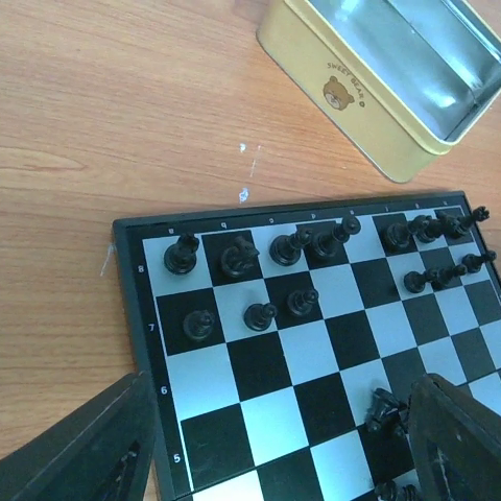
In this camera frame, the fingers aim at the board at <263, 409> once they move down.
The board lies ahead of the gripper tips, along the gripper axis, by 8.8 centimetres.
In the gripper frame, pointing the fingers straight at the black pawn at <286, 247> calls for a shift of 0.2 centimetres right and 2.9 centimetres down.
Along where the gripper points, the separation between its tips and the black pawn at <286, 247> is 15.2 centimetres.
